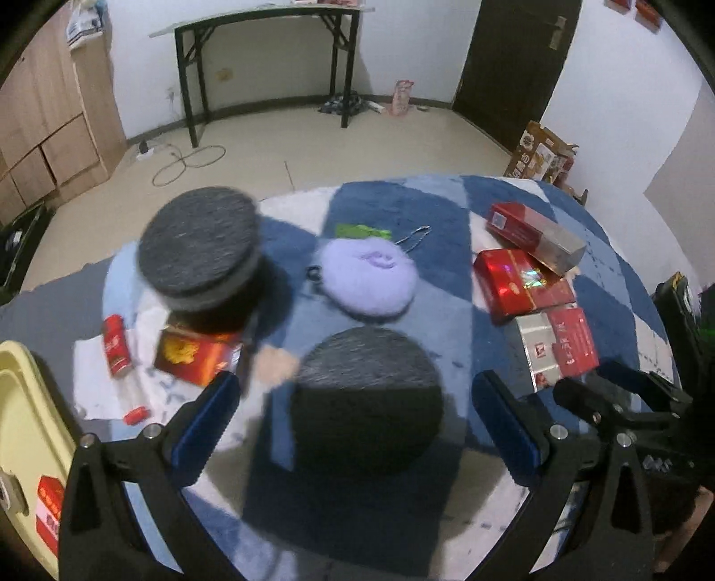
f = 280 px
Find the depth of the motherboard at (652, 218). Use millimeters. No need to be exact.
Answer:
I don't see the motherboard anywhere in the frame.
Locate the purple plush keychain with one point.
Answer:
(368, 278)
